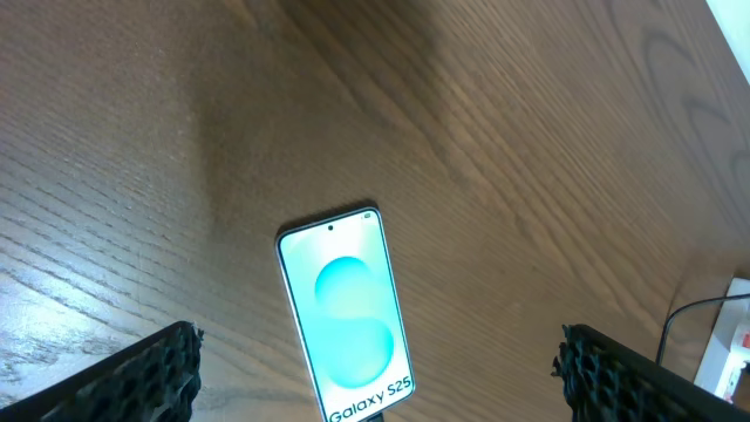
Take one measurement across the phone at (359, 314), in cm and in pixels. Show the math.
Physical span: about 7.0 cm
Opposite edges: (297, 330), (397, 305)
Span in the image = sqrt((397 - 297)^2 + (330 - 305)^2) = 103 px
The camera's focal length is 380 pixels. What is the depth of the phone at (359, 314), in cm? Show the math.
Depth = focal length * physical span / span in the image = 380 * 7.0 / 103 = 25.8 cm
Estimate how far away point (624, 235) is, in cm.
39.7
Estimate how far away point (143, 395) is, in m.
0.078
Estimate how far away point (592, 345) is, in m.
0.083
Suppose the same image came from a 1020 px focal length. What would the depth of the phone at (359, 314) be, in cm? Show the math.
Depth = focal length * physical span / span in the image = 1020 * 7.0 / 103 = 69.3 cm
